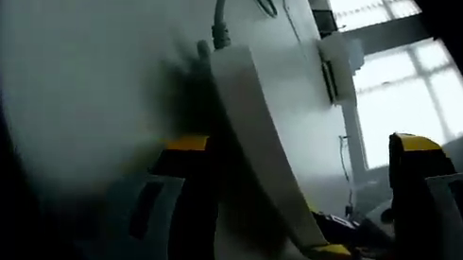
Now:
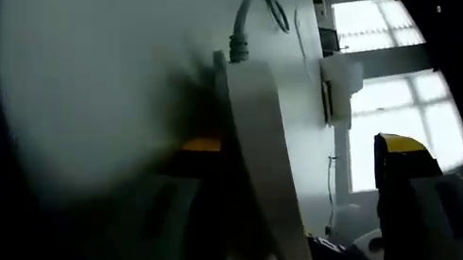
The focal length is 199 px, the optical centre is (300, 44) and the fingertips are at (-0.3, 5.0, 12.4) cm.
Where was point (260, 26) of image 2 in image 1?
[245, 14]
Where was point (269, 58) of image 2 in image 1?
[258, 44]
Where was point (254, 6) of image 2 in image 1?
out of view
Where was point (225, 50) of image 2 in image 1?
[208, 40]
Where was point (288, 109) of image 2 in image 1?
[287, 93]
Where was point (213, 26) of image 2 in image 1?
[196, 17]
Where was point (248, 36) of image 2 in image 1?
[229, 24]
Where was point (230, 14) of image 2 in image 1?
[210, 5]
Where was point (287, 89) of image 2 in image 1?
[284, 74]
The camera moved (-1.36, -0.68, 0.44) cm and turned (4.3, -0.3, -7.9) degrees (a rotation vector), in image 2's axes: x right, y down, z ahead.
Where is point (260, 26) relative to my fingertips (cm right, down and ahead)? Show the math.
Same point in image 1: (245, 14)
Lens distortion: small
Without the rotation = (245, 14) rotated by (-4.3, 0.3, 7.9) degrees = (250, 22)
Parallax in x = 250 - 260 = -10 px
Pixels from centre = 250 - 300 = -50 px
Depth = (focal length · move right - pixels from centre · move ahead) / parallax = (199 · (-1.36) - (-50) · 0.44) / (-10) = (-270.64 - (-22)) / (-10) = -248.64 / (-10) = 24.9 cm
Right of the camera = (x - centre x) · depth / focal length = (260 - 300) · 24.9 / 199 = -5.0 cm
Down from the camera = (y - centre y) · depth / focal length = (26 - 44) · 24.9 / 199 = -2.3 cm
From the fingertips = (right, down, depth) - fingertips = (-5.0, -2.3, 24.9) - (-0.3, 5.0, 12.4) = (-4.7, -7.3, 12.5) cm
Between the fingers? no
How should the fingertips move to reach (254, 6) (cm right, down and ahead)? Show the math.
Same point in image 1: out of view, so can't triangulate
Depth ≈ 22.9 cm
Right of the camera ≈ -5.4 cm
Down from the camera ≈ -4.5 cm
From the fingertips = (right, down, depth) - fingertips = (-5.4, -4.5, 22.9) - (-0.3, 5.0, 12.4) = (-5.1, -9.5, 10.5) cm
Between the fingers? no
